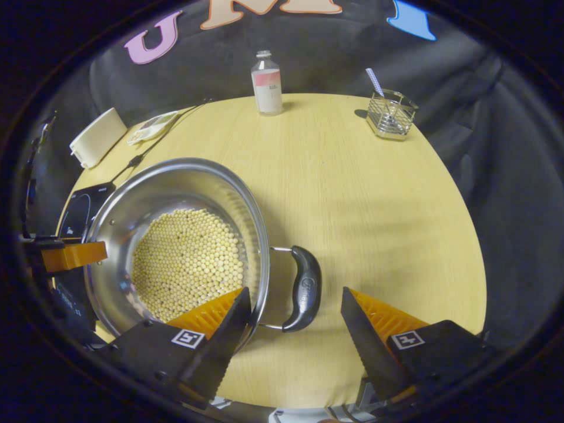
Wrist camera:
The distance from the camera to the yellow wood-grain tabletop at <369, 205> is 24.9 cm.
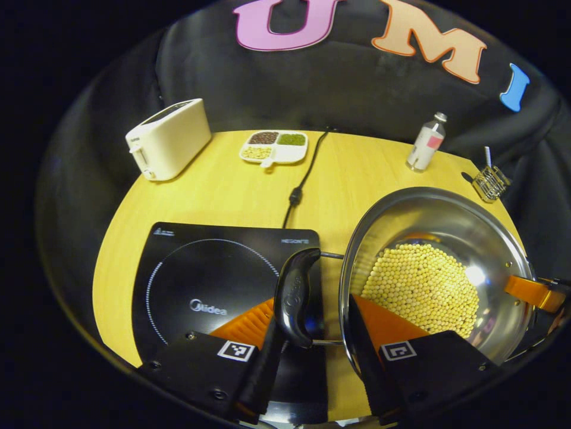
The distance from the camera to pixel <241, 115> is 52.9 cm.
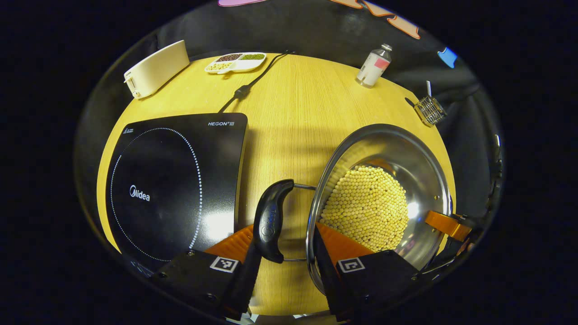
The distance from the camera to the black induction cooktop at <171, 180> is 11.7 cm.
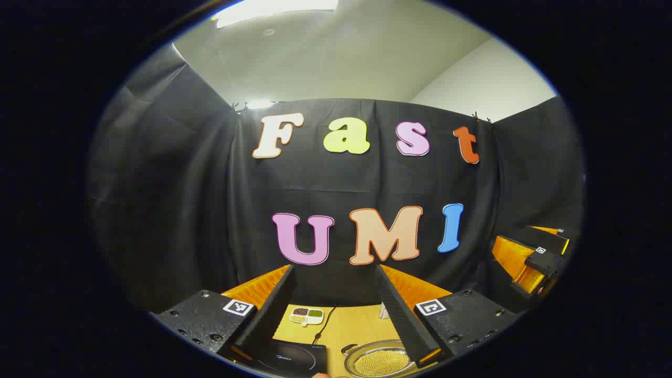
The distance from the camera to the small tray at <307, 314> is 60.0 cm.
